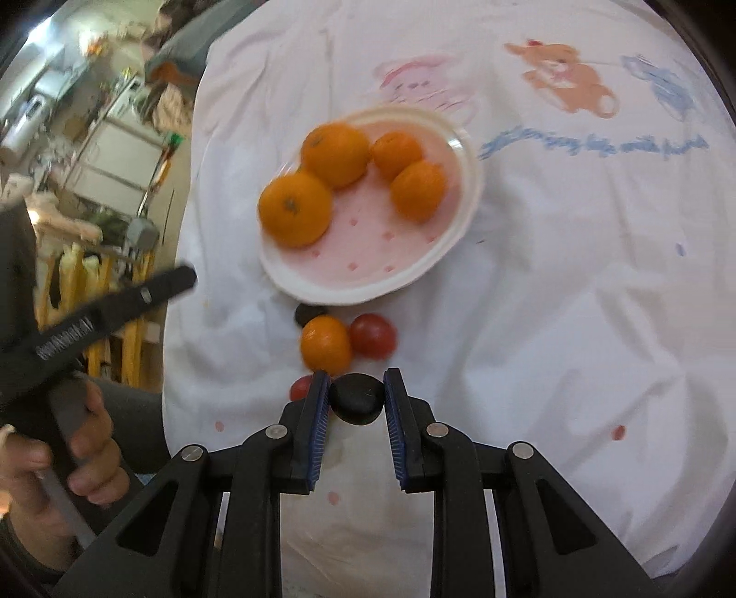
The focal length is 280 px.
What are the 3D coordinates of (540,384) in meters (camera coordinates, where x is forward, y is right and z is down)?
(0.134, 0.105, 0.045)

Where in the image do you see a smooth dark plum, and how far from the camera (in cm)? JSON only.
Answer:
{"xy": [358, 399], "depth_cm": 10.9}

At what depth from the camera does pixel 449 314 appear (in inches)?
7.07

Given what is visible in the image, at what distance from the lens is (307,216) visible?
20.9 cm

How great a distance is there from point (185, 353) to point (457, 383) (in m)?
0.26

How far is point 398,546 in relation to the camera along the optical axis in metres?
0.14

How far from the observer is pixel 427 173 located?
0.17 meters

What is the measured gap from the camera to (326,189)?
0.22 m

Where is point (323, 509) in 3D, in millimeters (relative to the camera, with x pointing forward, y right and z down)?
(167, -25, 148)

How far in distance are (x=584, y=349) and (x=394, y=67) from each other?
13.29 inches

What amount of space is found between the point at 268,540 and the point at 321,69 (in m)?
0.45

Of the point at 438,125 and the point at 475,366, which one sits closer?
the point at 475,366

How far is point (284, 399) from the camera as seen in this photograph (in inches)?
8.44

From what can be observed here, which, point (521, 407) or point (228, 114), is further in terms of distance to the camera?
point (228, 114)

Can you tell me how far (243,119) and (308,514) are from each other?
47.0 centimetres

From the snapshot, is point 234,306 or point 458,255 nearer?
point 458,255

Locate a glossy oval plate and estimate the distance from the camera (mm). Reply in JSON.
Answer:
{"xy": [465, 202], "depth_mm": 170}

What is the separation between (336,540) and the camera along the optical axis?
15.4 cm

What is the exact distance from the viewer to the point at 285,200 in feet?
0.66
